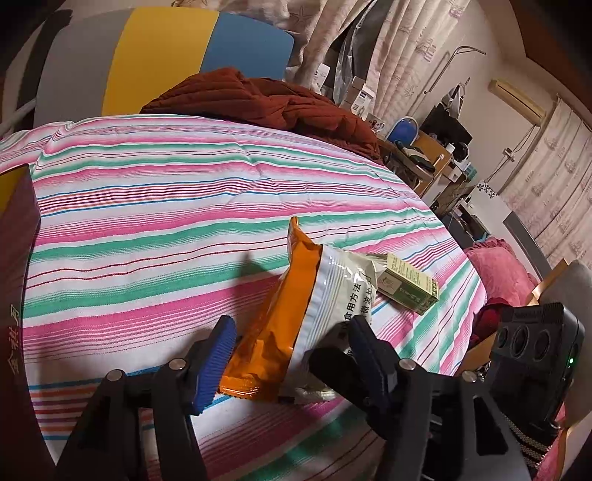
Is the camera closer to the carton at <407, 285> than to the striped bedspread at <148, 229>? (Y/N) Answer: N
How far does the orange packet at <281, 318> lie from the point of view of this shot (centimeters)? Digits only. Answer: 11.1
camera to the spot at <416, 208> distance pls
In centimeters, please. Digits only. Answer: 49.6
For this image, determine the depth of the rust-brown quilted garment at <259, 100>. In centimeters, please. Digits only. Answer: 36.4
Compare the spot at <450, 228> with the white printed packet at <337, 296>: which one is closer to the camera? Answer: white printed packet at <337, 296>
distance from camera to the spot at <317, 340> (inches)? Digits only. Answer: 4.4
